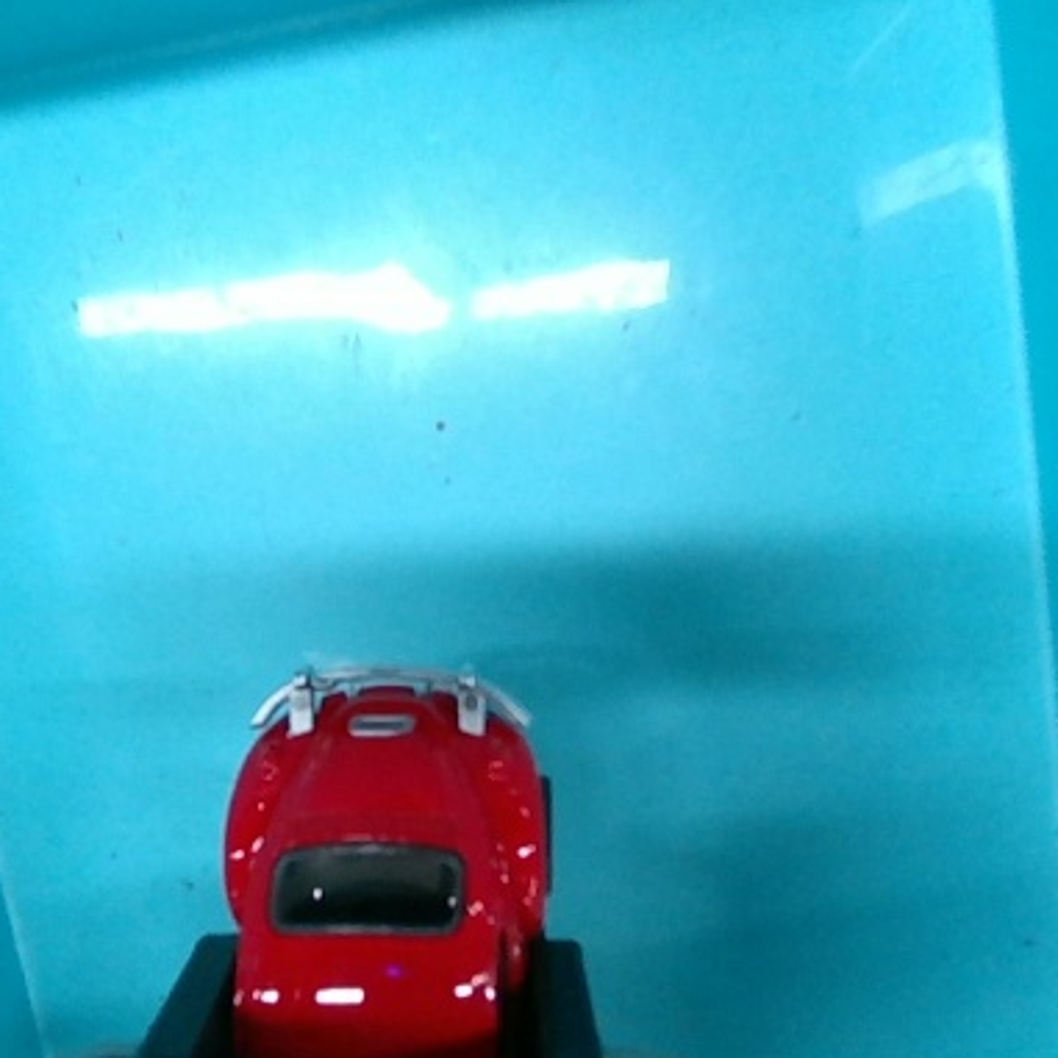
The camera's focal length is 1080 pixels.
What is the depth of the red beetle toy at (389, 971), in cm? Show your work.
True size ≈ 3.8 cm
Opposite edges: (237, 971), (526, 971)
Size in pixels = 526 − 237 = 289 px
Distance = focal length × true size ÷ size in pixels = 1080 × 3.8 ÷ 289 = 14.2 cm
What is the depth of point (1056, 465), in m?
0.195
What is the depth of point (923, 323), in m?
0.204
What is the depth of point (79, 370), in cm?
21.3
